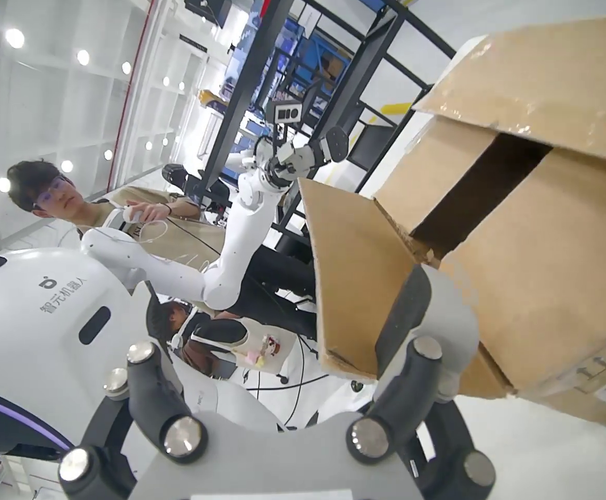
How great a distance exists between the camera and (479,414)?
0.30 metres

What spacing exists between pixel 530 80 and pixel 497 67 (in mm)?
58

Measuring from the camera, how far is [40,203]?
0.87 meters

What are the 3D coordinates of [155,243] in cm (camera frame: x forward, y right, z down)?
(91.1, -55.9, -1.4)

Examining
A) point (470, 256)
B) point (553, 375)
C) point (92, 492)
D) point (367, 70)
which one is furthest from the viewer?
point (367, 70)

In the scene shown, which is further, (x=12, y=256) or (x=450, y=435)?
(x=12, y=256)

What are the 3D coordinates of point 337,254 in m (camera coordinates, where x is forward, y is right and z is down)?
(0.219, 0.027, 0.007)

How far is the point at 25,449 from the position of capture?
0.848 feet

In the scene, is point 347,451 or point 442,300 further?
point 442,300

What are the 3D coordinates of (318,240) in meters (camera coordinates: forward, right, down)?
(0.227, 0.011, -0.005)

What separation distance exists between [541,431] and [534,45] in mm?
360

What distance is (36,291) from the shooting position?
0.30 meters

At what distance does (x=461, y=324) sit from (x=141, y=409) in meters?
0.10

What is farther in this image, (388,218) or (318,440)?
(388,218)

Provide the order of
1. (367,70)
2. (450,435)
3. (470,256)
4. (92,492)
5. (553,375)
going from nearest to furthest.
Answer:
(92,492)
(450,435)
(553,375)
(470,256)
(367,70)

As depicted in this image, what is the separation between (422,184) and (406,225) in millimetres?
45

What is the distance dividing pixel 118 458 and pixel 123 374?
0.02 metres

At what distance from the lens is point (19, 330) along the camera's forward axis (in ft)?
0.86

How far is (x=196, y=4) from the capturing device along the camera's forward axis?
128.77 inches

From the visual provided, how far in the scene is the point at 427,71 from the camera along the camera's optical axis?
197.7cm

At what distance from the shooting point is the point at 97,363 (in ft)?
1.05

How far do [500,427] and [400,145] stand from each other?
2.167 feet

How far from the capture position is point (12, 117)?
310.8 cm
